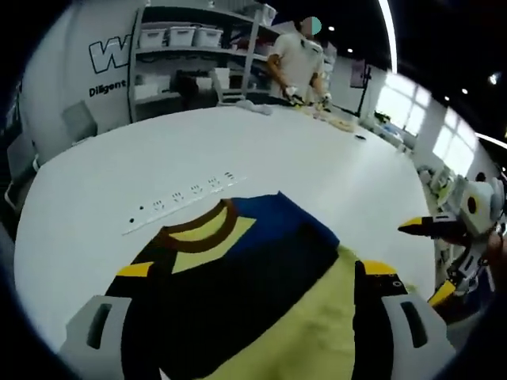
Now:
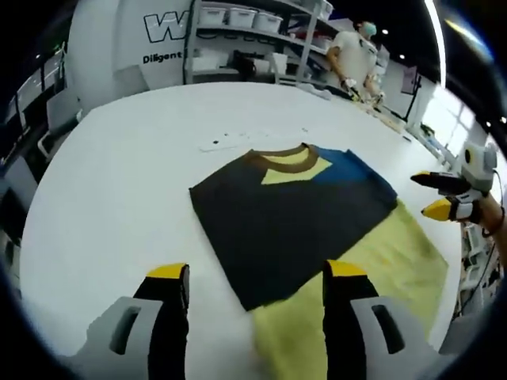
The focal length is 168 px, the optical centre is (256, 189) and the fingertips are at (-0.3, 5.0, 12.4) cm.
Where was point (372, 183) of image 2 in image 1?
[307, 234]
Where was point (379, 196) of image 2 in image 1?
[314, 251]
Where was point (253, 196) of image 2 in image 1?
[165, 290]
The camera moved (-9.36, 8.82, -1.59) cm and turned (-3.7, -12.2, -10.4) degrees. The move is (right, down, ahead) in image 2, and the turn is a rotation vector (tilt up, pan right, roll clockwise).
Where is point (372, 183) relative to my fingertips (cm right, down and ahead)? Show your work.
In image 1: (307, 234)
Lens distortion: too large to triangulate
Depth by eye ≈ 26.3 cm
Right of the camera ≈ 21.9 cm
Down from the camera ≈ -1.2 cm
From the fingertips = (right, down, depth) - fingertips = (21.9, -1.2, 26.3) - (-0.3, 5.0, 12.4) = (22.2, -6.2, 13.9) cm
Would closing now pinch that exact spot? no
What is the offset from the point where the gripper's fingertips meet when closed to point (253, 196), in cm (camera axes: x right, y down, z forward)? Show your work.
In image 1: (165, 290)
Lens distortion: too large to triangulate
Depth by eye ≈ 20.7 cm
Right of the camera = (x - centre x) * depth / focal length = (253 - 256) * 20.7 / 168 = -0.4 cm
Down from the camera = (y - centre y) * depth / focal length = (196 - 189) * 20.7 / 168 = 0.9 cm
From the fingertips = (right, down, depth) - fingertips = (-0.4, 0.9, 20.7) - (-0.3, 5.0, 12.4) = (-0.1, -4.1, 8.3) cm
Would closing now pinch that exact spot? no
